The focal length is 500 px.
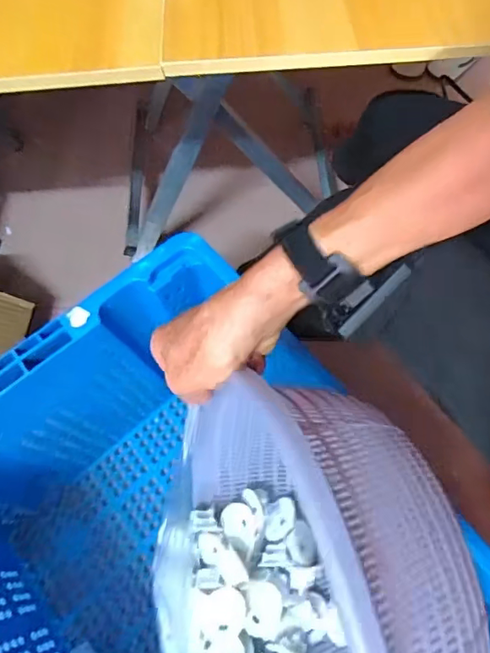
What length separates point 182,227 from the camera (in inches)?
37.79

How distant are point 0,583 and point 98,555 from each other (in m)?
0.10

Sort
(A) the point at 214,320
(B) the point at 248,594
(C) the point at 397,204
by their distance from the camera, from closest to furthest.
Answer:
1. (C) the point at 397,204
2. (A) the point at 214,320
3. (B) the point at 248,594

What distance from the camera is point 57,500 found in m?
0.78

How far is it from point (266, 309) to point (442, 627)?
0.18 meters

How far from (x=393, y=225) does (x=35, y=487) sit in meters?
0.61

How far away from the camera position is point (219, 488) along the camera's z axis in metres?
0.49

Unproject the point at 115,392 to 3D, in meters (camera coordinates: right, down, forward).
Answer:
(-0.148, 0.065, 0.682)

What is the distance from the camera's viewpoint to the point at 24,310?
824 millimetres

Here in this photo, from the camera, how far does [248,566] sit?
0.47 meters

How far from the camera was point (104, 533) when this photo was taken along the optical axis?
770mm

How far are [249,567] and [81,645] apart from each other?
318 mm

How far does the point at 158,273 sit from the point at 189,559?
0.26 metres

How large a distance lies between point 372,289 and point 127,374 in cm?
39.6

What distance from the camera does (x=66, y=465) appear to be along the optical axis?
2.459ft

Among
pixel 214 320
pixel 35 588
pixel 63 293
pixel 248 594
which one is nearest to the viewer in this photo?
pixel 214 320

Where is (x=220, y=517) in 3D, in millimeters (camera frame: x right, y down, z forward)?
(-14, 151, 490)

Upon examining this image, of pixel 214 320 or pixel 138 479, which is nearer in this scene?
pixel 214 320

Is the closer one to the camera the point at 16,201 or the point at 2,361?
the point at 2,361

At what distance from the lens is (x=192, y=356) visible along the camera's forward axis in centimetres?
34.1

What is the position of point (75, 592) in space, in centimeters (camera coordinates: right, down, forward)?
(-19.0, 29.9, 74.7)

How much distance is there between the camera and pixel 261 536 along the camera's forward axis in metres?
0.49

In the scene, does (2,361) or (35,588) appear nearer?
(2,361)
